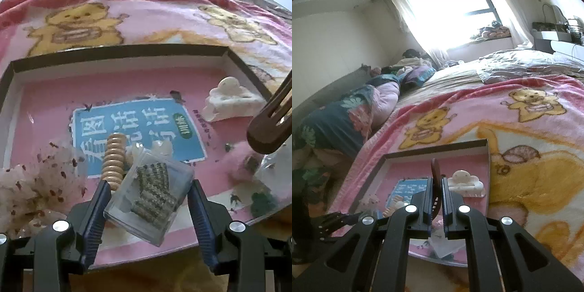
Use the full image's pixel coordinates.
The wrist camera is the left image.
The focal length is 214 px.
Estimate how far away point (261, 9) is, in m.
0.602
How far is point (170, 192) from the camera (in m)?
0.105
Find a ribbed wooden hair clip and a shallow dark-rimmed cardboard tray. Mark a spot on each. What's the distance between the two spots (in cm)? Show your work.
Ribbed wooden hair clip: at (114, 158), depth: about 17.0 cm
Shallow dark-rimmed cardboard tray: at (114, 51), depth: about 24.9 cm
Offset in the image plane: about 12.4 cm
Depth offset = 24.9 - 17.0 = 7.9 cm
Distance = sqrt(offset in the image plane^2 + depth offset^2) = sqrt(12.4^2 + 7.9^2) = 14.7 cm
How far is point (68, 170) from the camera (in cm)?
13.6
